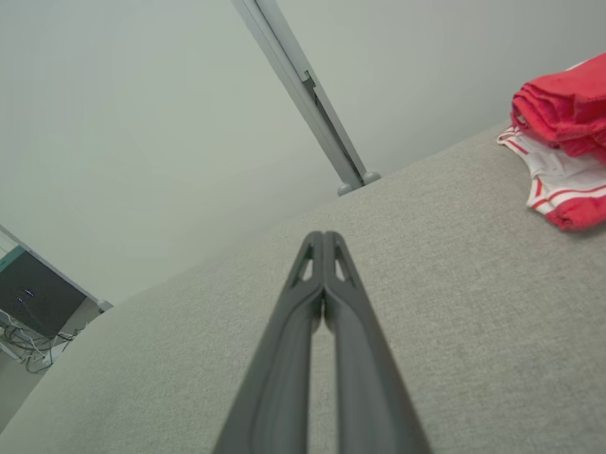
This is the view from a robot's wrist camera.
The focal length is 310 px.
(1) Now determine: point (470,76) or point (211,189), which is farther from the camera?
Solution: point (211,189)
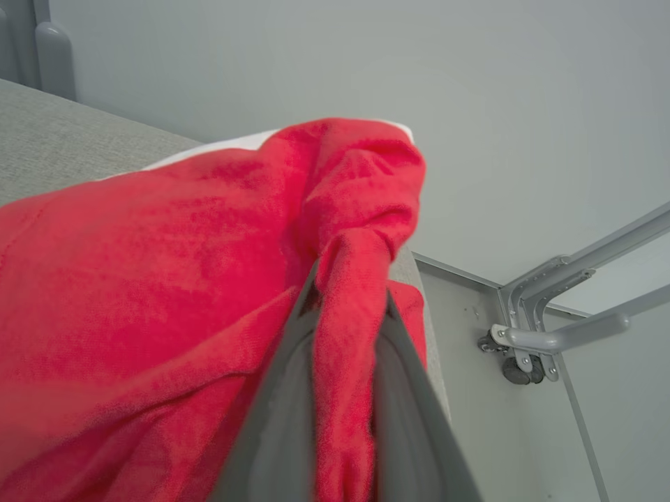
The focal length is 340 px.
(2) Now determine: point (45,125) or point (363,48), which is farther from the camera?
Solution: point (363,48)
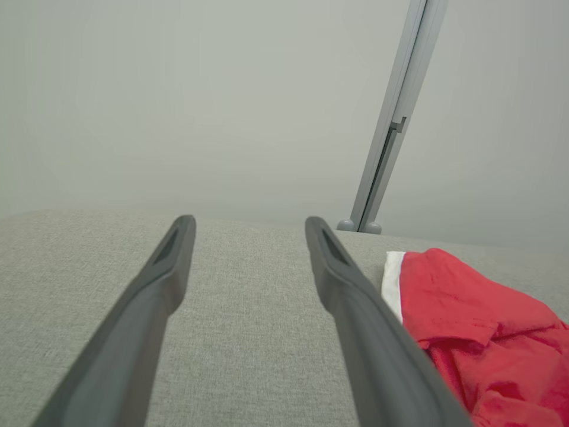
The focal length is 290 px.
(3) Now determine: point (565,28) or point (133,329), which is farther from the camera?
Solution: point (565,28)
